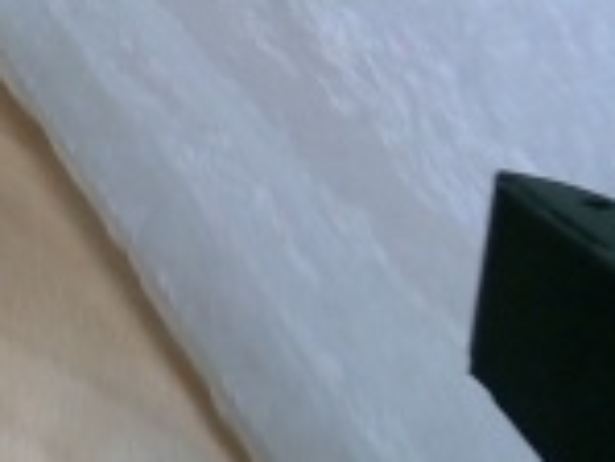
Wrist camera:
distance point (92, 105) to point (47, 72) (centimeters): 1.3
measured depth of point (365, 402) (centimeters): 15.4
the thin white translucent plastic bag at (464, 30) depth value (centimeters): 21.2
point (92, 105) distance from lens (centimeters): 17.5
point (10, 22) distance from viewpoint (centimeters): 18.2
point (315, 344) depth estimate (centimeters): 15.8
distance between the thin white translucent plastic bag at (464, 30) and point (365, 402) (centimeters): 9.6
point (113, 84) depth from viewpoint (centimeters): 17.9
